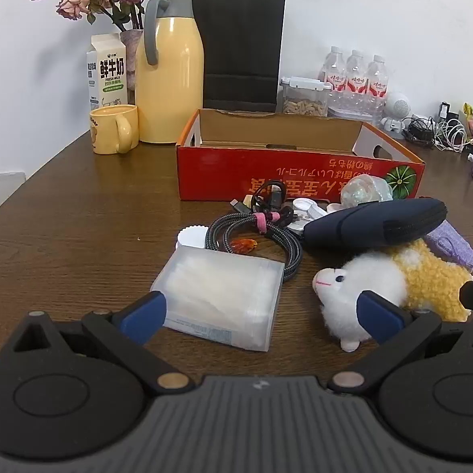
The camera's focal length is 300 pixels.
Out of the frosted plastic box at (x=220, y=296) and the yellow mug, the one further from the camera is the yellow mug.
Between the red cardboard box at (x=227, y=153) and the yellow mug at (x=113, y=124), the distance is 27.3 cm.
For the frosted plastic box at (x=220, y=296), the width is 8.4 cm.
